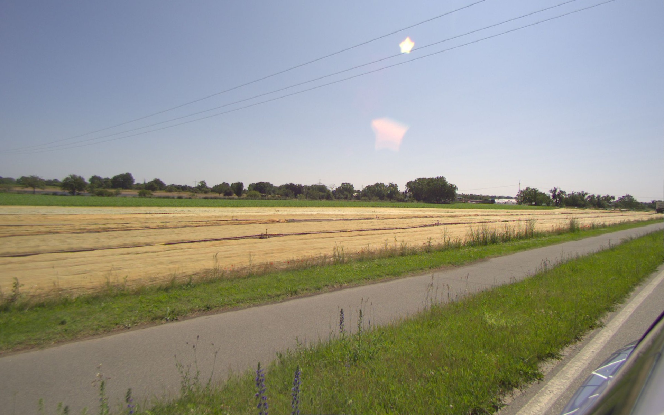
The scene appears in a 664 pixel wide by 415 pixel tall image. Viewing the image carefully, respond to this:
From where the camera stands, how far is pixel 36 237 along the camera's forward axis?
1895 centimetres

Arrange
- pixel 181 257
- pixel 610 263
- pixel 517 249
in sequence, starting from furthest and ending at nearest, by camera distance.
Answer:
pixel 517 249 → pixel 181 257 → pixel 610 263

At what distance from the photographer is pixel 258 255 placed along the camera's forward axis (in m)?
12.1

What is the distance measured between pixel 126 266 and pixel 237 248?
5062 mm

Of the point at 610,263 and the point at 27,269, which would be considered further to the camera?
the point at 27,269

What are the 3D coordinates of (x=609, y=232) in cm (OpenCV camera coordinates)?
(2017, 197, 2456)

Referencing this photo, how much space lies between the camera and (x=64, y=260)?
36.5ft

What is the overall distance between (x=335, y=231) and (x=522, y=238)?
11.2m

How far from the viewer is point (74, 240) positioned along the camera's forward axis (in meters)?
17.4

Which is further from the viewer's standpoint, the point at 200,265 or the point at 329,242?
the point at 329,242

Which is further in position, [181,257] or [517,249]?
[517,249]

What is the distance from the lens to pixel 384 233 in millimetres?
22900

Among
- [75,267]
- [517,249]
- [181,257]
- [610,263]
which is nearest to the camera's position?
[610,263]

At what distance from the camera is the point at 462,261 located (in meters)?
11.2

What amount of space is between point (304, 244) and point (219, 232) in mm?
7607

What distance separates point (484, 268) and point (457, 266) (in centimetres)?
77

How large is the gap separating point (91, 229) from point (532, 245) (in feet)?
91.1

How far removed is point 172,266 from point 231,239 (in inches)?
338

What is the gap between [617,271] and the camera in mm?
7185

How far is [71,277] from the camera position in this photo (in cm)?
836

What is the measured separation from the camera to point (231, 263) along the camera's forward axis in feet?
33.7

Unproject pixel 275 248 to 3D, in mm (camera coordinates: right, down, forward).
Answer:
(-2095, 1730, 13877)

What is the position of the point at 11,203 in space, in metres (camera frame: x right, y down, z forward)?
(-56.69, 0.01, 61.57)
